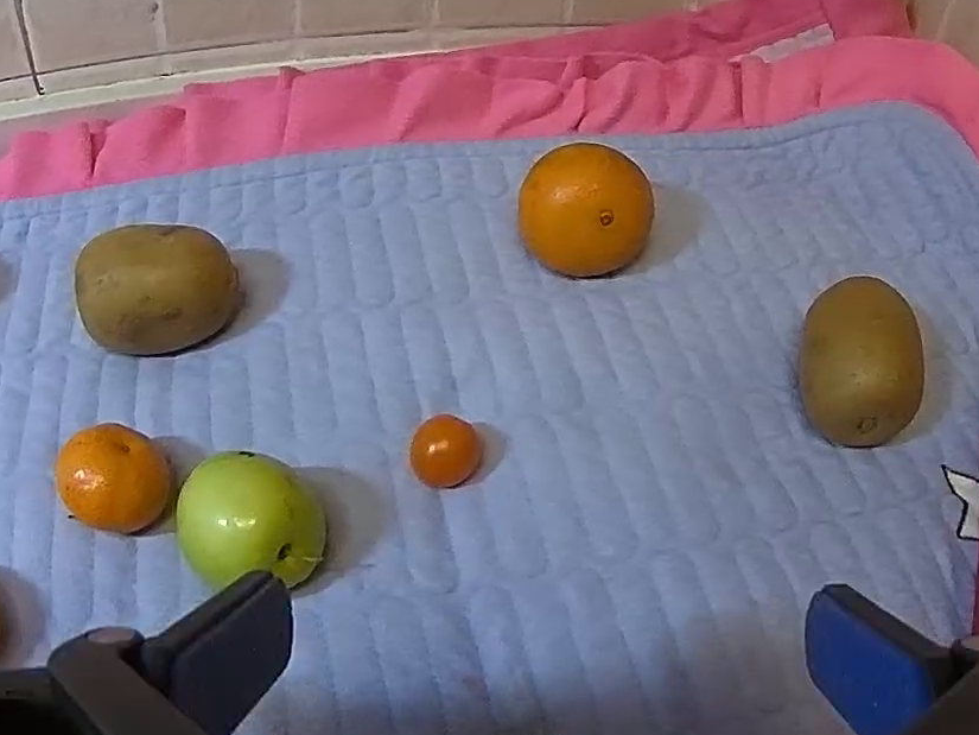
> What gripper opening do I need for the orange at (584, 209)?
Probably around 0.056 meters.
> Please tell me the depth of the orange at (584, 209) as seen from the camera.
Estimated at 0.356 meters.
